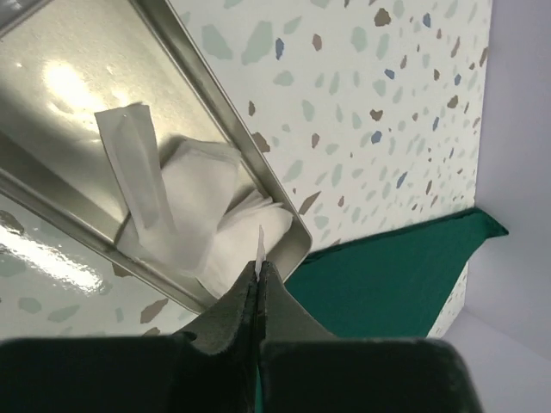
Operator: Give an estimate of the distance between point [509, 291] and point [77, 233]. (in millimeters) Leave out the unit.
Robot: 873
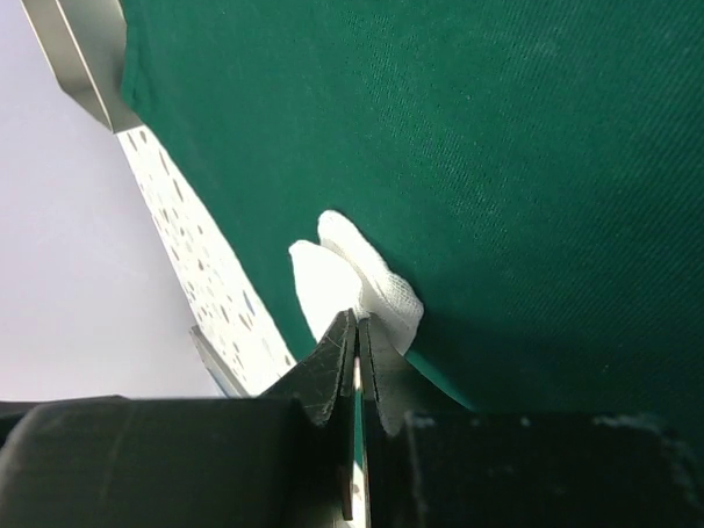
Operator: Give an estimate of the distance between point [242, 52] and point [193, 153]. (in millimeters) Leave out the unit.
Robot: 108
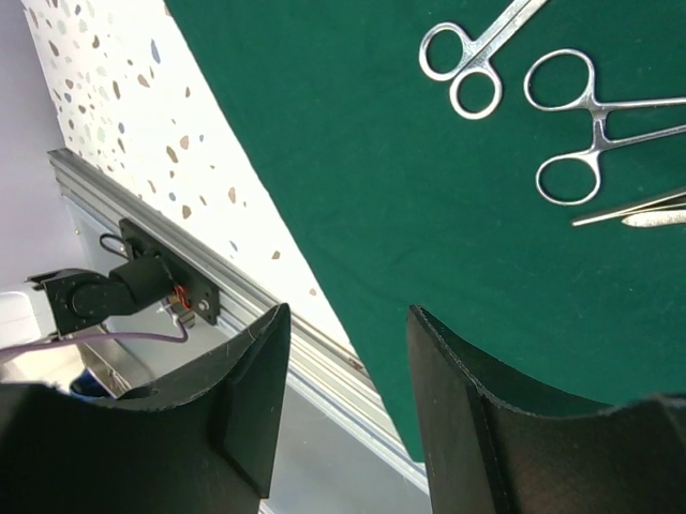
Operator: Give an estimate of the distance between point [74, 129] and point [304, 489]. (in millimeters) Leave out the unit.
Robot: 609
